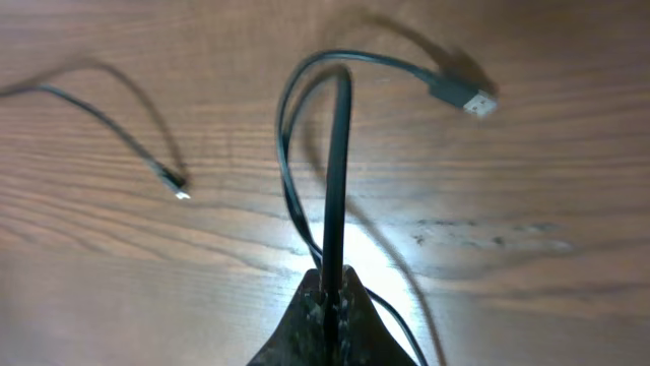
**Question:** Work out whether the spot at (145, 121) or the spot at (645, 229) is the more distant one. Answer in a sentence.
**Answer:** For the spot at (145, 121) versus the spot at (645, 229), the deeper object is the spot at (145, 121).

**Question:** Let me know the depth of the spot at (104, 47). Answer in a sentence.
**Answer:** Along the camera's viewing axis, the spot at (104, 47) is 24.9 centimeters out.

**Question:** What depth does the camera see the spot at (252, 167) at? Tell me briefly.
**Answer:** The spot at (252, 167) is at a depth of 23.2 centimeters.

**Question:** If I'm looking through this camera, how far away is the spot at (229, 65)? Answer in a sentence.
**Answer:** Relative to the camera, the spot at (229, 65) sits at a depth of 21.9 centimeters.

**Question:** What distance separates the spot at (232, 151) from the camera? Tell me briefly.
**Answer:** The spot at (232, 151) sits 23.4 centimeters from the camera.

**Question:** Camera distance of the spot at (42, 209)? Answer in a sentence.
**Answer:** Seen from the camera, the spot at (42, 209) lies at a depth of 31.8 centimeters.

